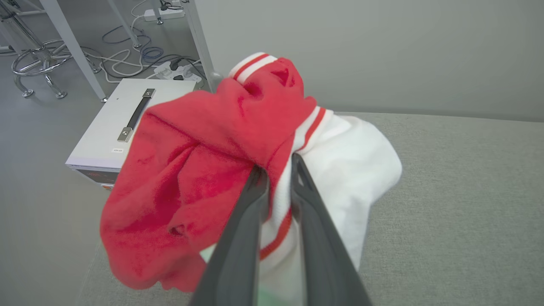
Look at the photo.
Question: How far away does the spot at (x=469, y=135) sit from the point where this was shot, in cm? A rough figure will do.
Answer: Its depth is about 31cm.

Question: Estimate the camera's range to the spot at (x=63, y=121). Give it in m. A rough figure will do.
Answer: It's roughly 0.84m from the lens.

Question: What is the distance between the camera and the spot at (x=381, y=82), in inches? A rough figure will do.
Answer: It's roughly 21in from the lens.

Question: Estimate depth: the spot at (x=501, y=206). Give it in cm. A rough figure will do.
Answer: Roughly 24cm.

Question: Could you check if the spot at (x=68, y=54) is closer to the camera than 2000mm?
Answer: yes

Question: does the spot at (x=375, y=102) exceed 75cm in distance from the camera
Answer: no

